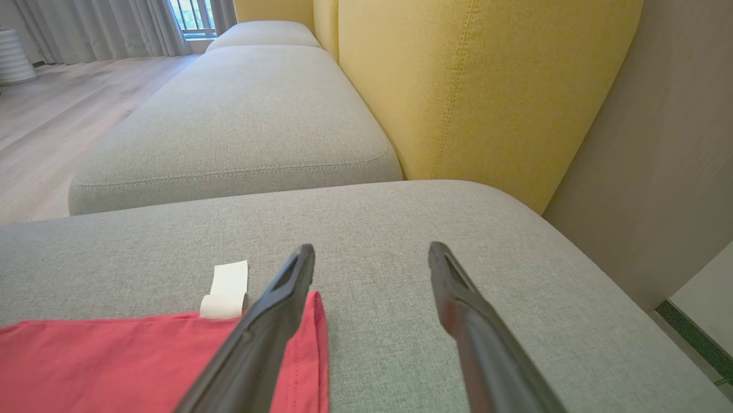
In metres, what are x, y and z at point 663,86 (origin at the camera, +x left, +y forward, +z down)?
(-0.428, 0.382, -0.207)

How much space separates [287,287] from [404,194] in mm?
278

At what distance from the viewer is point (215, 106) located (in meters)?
0.554

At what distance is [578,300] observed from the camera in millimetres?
231

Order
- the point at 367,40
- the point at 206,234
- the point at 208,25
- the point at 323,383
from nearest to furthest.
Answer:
the point at 323,383, the point at 206,234, the point at 367,40, the point at 208,25

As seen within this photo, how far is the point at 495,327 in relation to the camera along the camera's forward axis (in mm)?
72

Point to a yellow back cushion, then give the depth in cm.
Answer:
(487, 86), 39.3 cm

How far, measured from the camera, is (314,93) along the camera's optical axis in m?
0.666

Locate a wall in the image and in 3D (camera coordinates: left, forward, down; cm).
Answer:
(658, 144), at (-43.8, 40.4, -12.8)

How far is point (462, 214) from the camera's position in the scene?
31.4 centimetres

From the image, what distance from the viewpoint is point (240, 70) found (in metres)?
0.785

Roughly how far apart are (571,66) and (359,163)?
339 mm

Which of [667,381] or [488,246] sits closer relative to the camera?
[667,381]

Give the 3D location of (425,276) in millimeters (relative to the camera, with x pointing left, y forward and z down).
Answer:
(-49, 234, 39)

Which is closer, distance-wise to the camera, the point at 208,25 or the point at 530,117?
the point at 530,117

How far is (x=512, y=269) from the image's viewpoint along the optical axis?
250mm

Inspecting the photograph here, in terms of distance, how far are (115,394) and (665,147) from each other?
0.664 metres

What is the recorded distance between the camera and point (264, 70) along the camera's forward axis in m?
0.799

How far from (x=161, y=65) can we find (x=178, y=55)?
39.1 centimetres
